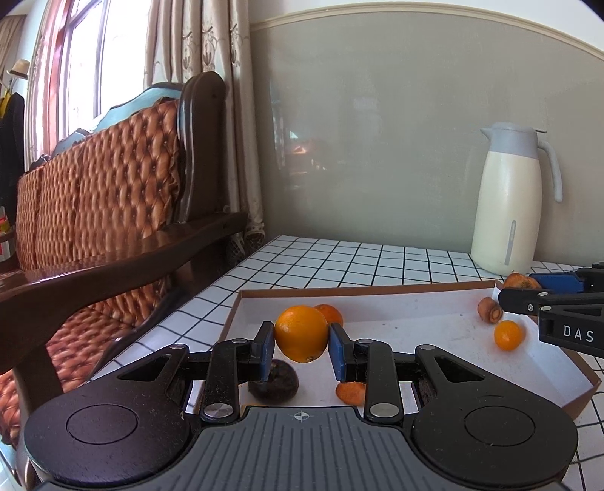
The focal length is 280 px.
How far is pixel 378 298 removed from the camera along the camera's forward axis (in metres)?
0.319

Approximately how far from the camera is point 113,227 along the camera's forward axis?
592 millimetres

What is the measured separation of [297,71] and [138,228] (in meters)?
0.513

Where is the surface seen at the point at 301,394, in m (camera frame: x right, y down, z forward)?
(-0.001, 0.117, 0.230)

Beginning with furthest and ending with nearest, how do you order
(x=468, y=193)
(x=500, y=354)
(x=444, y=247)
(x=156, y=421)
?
(x=444, y=247), (x=468, y=193), (x=500, y=354), (x=156, y=421)

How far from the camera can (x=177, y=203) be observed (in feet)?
1.775

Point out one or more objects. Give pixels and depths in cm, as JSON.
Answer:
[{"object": "tiled counter", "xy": [339, 260], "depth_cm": 52.1}]

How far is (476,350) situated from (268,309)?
244 mm

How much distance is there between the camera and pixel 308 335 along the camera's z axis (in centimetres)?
14.1

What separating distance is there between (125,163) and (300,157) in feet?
1.431

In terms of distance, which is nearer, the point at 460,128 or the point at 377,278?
the point at 377,278

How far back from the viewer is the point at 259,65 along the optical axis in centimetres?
57.9

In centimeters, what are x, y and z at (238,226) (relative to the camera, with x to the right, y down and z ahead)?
(-14.2, -7.6, 61.2)

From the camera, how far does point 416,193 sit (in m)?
0.570

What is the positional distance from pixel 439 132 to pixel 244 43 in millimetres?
495

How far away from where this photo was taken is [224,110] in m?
0.582

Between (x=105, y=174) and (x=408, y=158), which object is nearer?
(x=408, y=158)

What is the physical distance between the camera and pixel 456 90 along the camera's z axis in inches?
17.88
